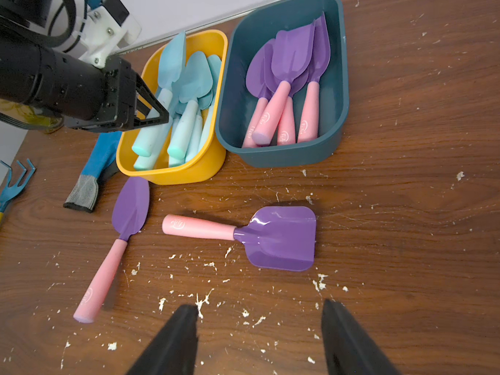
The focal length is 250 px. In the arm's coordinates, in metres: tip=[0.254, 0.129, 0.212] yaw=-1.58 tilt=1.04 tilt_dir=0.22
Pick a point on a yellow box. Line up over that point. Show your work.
Yellow box: pixel (209, 41)
Going straight down, the gripper lands at: (319, 329)
Gap right in the image ~ -0.124 m
Gap up in the image ~ 0.400 m
Image right, in the arm's axes = (cos(yaw), sin(yaw)) = (cos(-1.58), sin(-1.58)) = (-0.009, -1.000)
Image up, in the arm's axes = (-sin(yaw), cos(yaw)) = (1.000, -0.009)
Move = gap right * image right + gap up * image up = -0.124 * (-0.009, -1.000) + 0.400 * (1.000, -0.009) = (0.401, 0.120) m
Target = tip + move = (0.254, 0.129) + (0.401, 0.120) = (0.655, 0.249) m
Distance to move = sqrt(0.401**2 + 0.120**2) = 0.419 m
Lined up before moving (within 0.02 m)? 0.419 >= 0.02, so no
